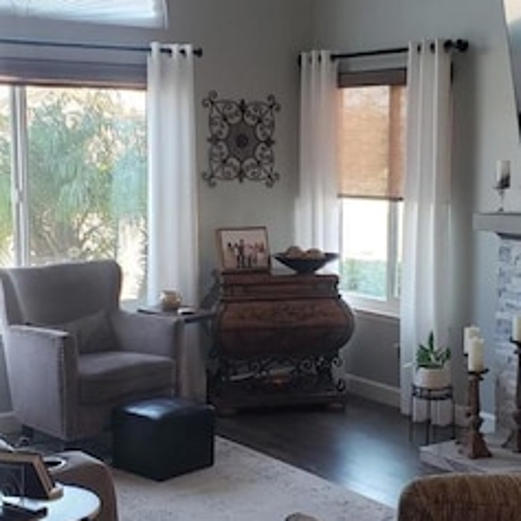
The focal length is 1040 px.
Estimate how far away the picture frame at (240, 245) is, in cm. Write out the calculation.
Edge pixels: (217, 250), (271, 250)
Physical size ≈ 33.6 cm
Apparent size = 271 − 217 = 54 px
Depth = focal length × physical size / apparent size = 1040 × 33.6 / 54 = 647.1 cm
